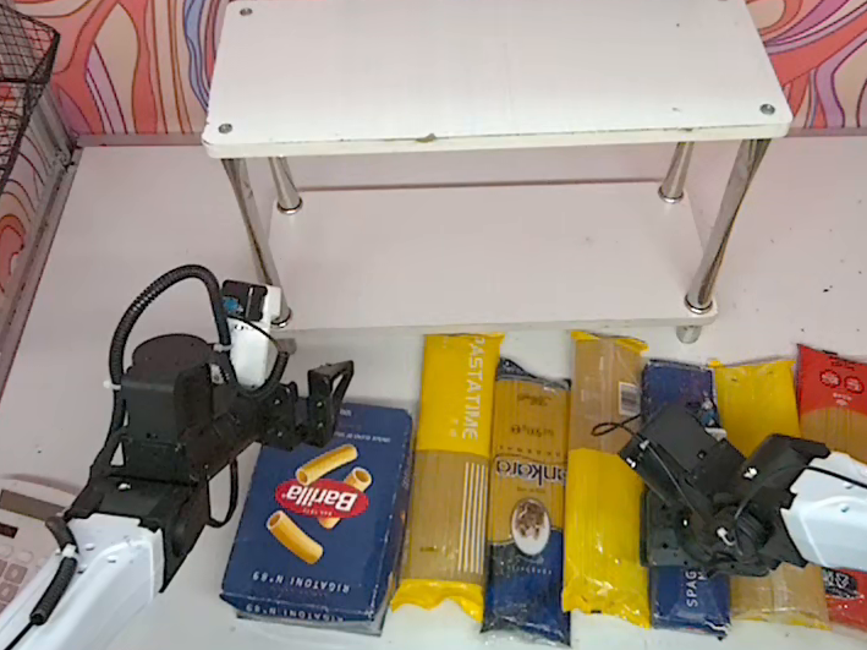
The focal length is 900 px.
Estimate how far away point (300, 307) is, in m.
0.982
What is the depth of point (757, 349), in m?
1.020
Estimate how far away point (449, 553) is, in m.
0.849
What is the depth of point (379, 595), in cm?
78.5
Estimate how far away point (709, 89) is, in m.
0.790
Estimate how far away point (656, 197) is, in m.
1.092
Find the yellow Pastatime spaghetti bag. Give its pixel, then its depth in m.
(450, 487), 0.892 m
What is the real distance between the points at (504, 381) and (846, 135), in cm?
67.4
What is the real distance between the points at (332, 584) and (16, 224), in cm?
67.0
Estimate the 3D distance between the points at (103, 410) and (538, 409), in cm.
45.6
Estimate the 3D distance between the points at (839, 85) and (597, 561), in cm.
76.1
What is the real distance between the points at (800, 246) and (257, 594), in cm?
76.2
